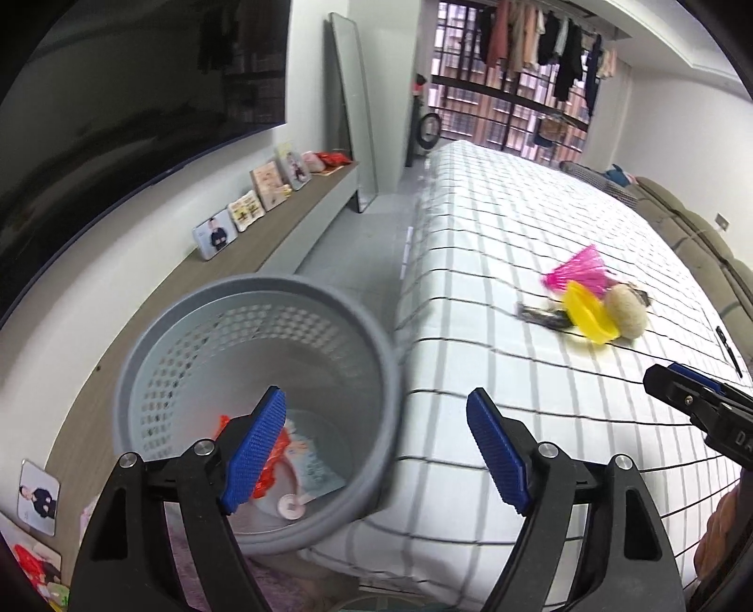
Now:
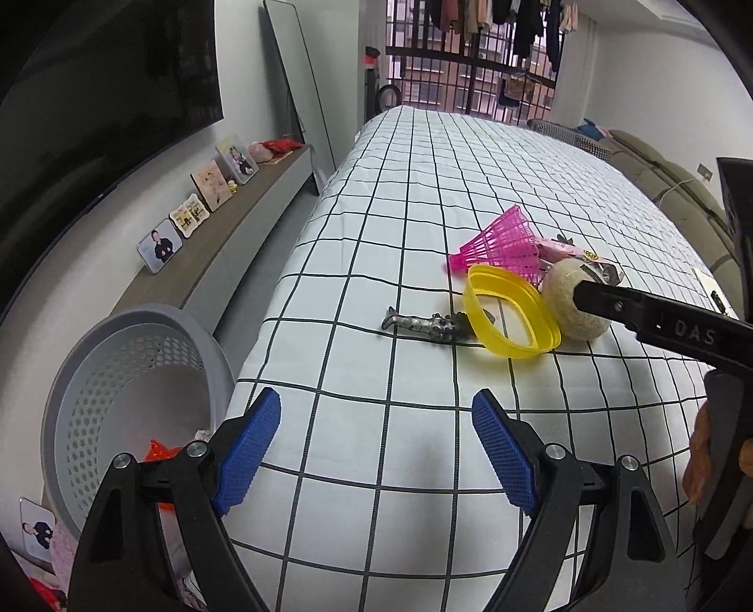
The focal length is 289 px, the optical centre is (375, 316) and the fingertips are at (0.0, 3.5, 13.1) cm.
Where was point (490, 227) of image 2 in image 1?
[573, 257]
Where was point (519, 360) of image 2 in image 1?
[594, 345]
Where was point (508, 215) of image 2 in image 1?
[585, 250]
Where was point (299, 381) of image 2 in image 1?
[478, 340]
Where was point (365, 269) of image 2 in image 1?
[493, 273]
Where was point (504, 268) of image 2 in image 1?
[583, 286]
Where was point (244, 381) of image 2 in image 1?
[432, 339]
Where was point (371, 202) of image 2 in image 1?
[477, 225]
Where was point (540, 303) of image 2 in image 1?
[604, 311]
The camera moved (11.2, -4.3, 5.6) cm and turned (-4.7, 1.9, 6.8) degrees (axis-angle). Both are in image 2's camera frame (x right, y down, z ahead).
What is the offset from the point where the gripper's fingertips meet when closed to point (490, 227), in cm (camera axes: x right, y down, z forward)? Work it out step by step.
Same point in image 1: (573, 257)
Lens distortion: too large to triangulate
Estimated depth ≈ 19.7 cm
Right of the camera ≈ 8.6 cm
Down from the camera ≈ -6.7 cm
Offset = (right, down, depth) − fingertips = (8.6, -6.7, 19.7) − (0.0, 3.5, 13.1) = (8.6, -10.2, 6.6) cm
Between the fingers? no
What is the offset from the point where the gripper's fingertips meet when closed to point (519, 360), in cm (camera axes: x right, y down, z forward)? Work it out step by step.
Same point in image 1: (594, 345)
Lens distortion: large, but it mostly cancels out here
With the camera's turn undone = (594, 345) rotated by (4.7, -1.9, -6.8) degrees = (579, 296)
Disparity in y = 296 − 360 = -64 px
Pixels from centre = 296 − 316 = -20 px
Depth = (focal length × move down − pixels from centre × move ahead) ÷ disparity = (289 × (-4.3) − (-20) × 5.6) ÷ (-64) = (-1242.7 − (-112)) ÷ (-64) = -1130.7 ÷ (-64) = 17.7 cm
Right of the camera ≈ 9.7 cm
Down from the camera ≈ 3.0 cm
Offset = (right, down, depth) − fingertips = (9.7, 3.0, 17.7) − (0.0, 3.5, 13.1) = (9.7, -0.5, 4.6) cm
Between the fingers? no
